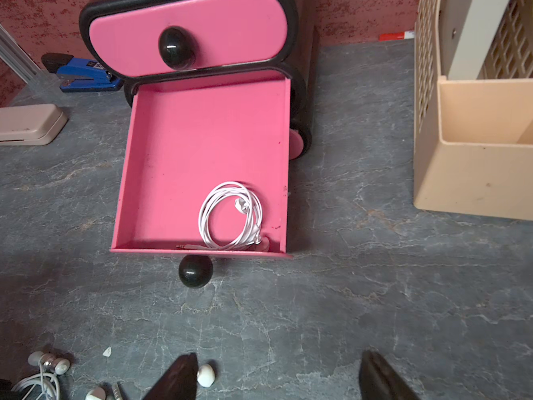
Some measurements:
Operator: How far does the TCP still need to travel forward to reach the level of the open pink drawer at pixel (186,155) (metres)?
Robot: 0.226 m
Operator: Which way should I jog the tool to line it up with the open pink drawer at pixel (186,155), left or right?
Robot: left
